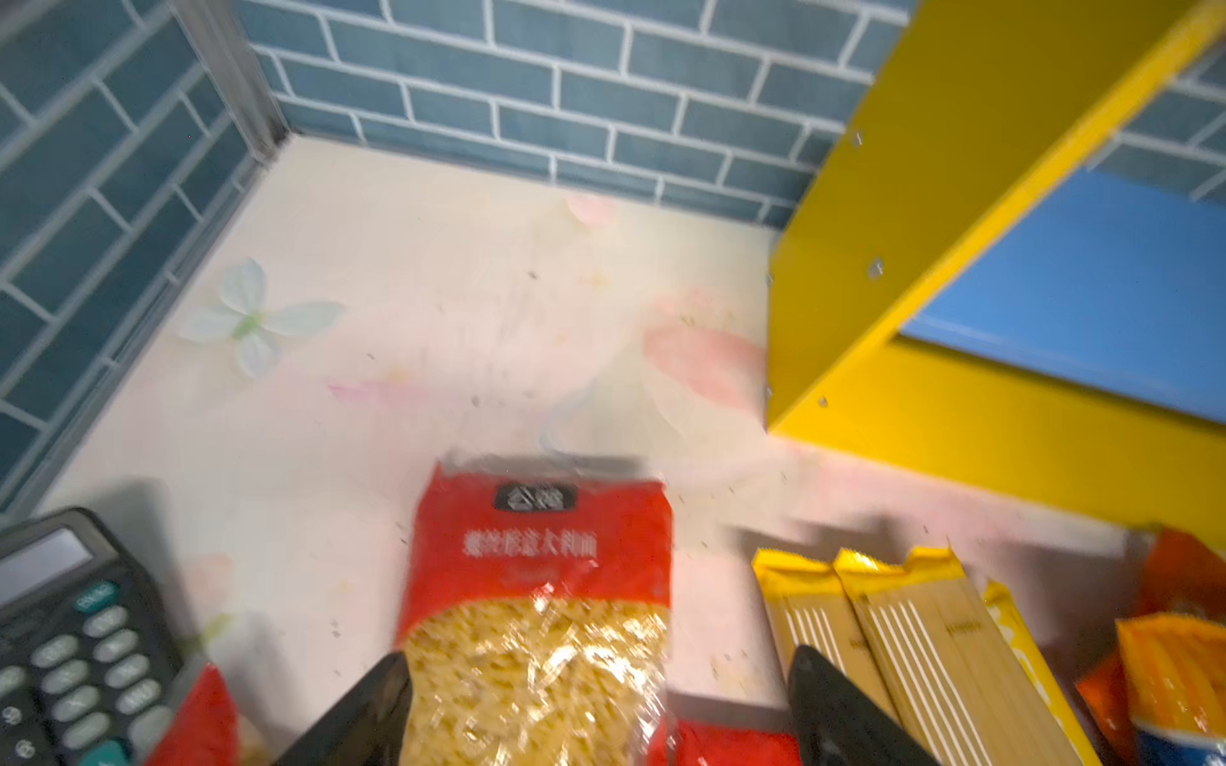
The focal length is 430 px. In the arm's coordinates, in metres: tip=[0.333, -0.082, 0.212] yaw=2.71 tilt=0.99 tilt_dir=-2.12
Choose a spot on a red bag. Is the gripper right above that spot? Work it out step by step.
Red bag: pixel (537, 551)
Spot straight below the gripper: (538, 676)
Offset right in the image: about -0.005 m
Offset up in the image: about 0.058 m
Image right, in the arm's axes = (cos(yaw), sin(yaw)) = (cos(2.71), sin(2.71)) = (-0.908, 0.418)
Image up, in the arm's axes = (-sin(yaw), cos(yaw)) = (-0.418, -0.908)
Move = offset right * image right + offset up * image up = -0.005 * (-0.908, 0.418) + 0.058 * (-0.418, -0.908) = (-0.020, -0.055) m
Goal = tip + move = (0.333, -0.082) + (-0.020, -0.055) = (0.313, -0.137) m
Distance to move = sqrt((-0.020)^2 + (-0.055)^2) = 0.059 m
Lined up (within 0.02 m)? 0.059 >= 0.02, so no
